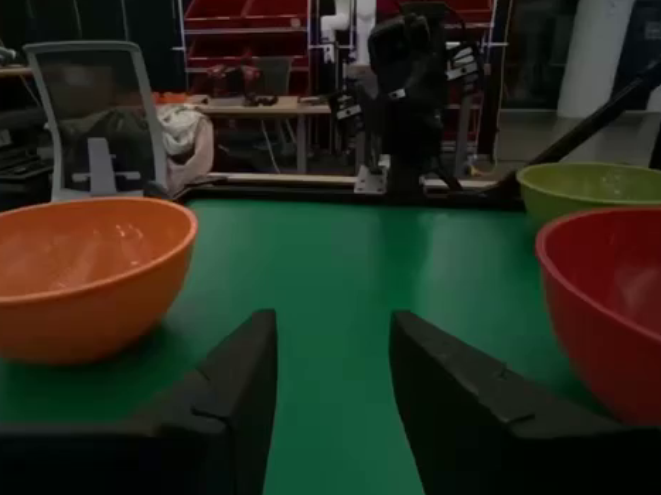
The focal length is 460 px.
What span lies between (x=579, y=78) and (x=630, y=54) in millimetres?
489

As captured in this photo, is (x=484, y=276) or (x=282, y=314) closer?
(x=282, y=314)

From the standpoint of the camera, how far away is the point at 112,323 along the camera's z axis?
32.9cm

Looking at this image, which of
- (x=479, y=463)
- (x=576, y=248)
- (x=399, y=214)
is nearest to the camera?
(x=479, y=463)

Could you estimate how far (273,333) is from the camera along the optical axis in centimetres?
9.5

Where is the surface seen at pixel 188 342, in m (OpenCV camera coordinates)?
(-0.128, 0.086, 0.402)

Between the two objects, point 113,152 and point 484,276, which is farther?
point 113,152

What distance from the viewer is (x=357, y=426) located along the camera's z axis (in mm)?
315

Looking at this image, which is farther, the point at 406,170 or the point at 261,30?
the point at 261,30

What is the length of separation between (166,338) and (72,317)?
4.42 inches

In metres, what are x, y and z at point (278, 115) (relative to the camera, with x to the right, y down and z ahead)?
(-0.316, -0.785, 2.719)

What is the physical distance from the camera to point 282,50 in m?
3.49

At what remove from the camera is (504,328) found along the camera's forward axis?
425 millimetres

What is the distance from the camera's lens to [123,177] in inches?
75.72

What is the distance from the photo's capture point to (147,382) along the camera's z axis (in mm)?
352

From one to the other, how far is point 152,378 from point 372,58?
1.430 feet

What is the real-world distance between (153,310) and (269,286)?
0.16m

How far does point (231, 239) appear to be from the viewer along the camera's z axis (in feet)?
2.04

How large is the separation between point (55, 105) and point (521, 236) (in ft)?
6.46

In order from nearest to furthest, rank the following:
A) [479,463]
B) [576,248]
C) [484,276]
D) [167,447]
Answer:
1. [167,447]
2. [479,463]
3. [576,248]
4. [484,276]

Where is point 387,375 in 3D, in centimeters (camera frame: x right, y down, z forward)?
(4.4, 10.2, 36.5)

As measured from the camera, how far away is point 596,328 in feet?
0.83

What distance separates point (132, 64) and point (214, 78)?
1336mm
